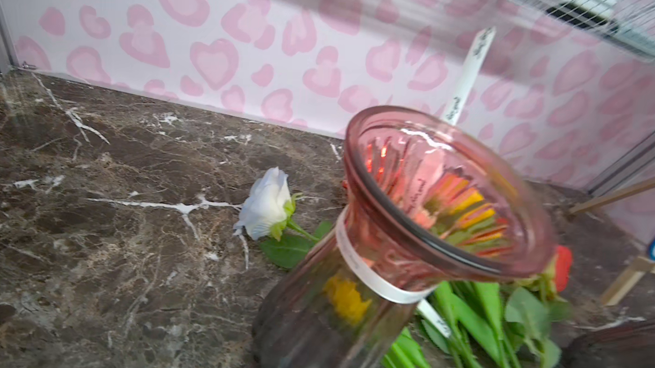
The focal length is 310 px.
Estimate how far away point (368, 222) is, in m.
0.13
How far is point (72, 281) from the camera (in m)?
0.28
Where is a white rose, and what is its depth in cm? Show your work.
Position in the image: (269, 207)
Endpoints: (252, 238), (285, 174)
Apparent span = √((285 - 252)² + (238 - 174)²) = 72 px
Actual span ≈ 7.4 cm
Distance from the camera = focal length × actual span / apparent span = 310 × 7.4 / 72 = 31.9 cm
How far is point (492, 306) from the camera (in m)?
0.34
